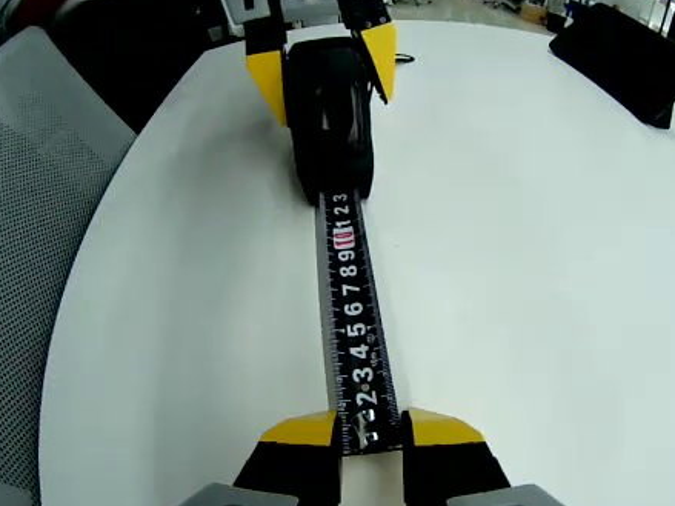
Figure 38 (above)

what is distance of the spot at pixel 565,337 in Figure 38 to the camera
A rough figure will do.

13 centimeters

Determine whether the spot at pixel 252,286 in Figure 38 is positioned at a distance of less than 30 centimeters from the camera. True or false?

true

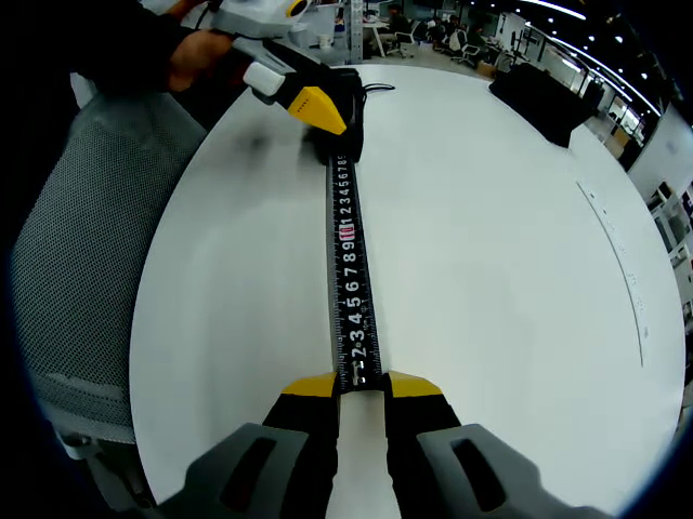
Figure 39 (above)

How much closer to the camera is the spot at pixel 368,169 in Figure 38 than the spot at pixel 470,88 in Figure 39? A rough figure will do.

17 centimeters

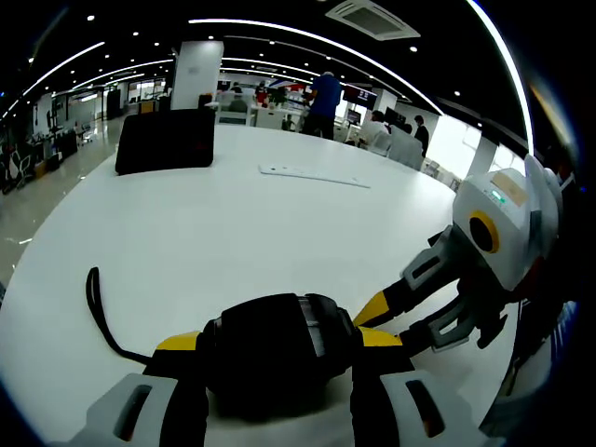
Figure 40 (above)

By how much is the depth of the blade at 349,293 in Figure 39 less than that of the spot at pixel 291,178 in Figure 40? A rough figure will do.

27 centimeters

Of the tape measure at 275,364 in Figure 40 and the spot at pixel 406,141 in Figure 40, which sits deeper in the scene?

the spot at pixel 406,141 in Figure 40

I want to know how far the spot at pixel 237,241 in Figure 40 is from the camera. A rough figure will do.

23 centimeters

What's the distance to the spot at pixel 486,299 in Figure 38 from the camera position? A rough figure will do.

15 centimeters

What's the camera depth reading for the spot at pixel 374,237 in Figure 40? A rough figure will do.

30 centimeters

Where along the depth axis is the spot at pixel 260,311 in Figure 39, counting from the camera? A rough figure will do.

14 centimeters

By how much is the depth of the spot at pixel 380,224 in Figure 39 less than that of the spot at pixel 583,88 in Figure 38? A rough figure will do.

12 centimeters

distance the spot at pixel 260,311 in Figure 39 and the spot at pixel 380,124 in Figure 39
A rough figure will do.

25 centimeters

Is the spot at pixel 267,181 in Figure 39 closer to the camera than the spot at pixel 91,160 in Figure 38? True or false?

true

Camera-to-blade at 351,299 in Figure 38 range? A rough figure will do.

14 centimeters

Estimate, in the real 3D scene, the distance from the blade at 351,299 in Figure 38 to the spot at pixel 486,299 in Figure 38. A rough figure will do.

7 centimeters

